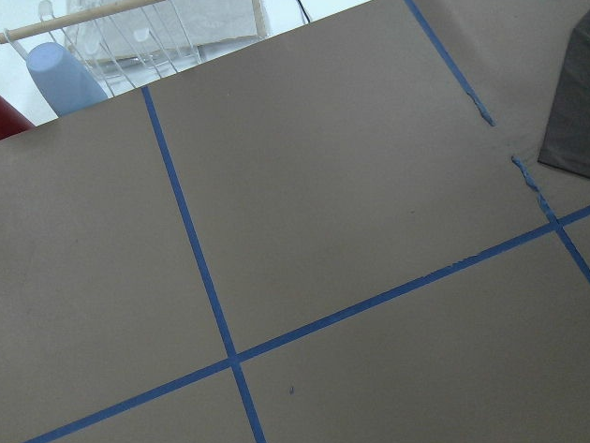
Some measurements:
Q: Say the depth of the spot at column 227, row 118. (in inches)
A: It's about 23.3 in away.
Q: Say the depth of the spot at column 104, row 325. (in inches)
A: It's about 20.1 in away.
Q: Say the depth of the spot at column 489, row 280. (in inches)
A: It's about 19.4 in away.
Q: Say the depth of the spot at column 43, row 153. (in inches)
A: It's about 23.5 in away.
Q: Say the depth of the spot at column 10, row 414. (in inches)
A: It's about 19.0 in away.
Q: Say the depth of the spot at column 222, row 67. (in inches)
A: It's about 24.5 in away.
